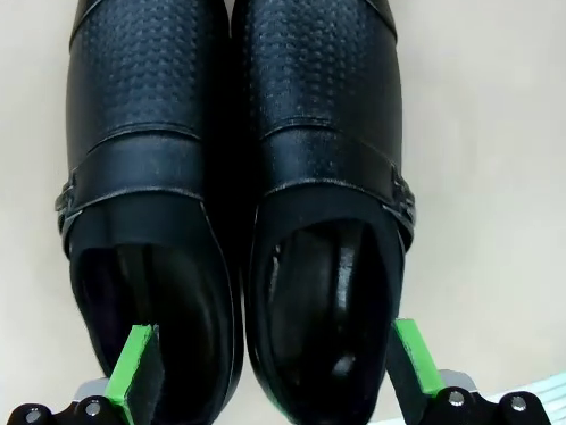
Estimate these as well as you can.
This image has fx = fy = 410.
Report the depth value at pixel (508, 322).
28.2 cm

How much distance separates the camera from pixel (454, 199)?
25.0 cm

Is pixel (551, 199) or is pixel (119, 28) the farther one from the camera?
Pixel (551, 199)

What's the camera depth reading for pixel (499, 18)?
22.1 cm

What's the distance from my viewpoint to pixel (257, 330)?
15.4 cm

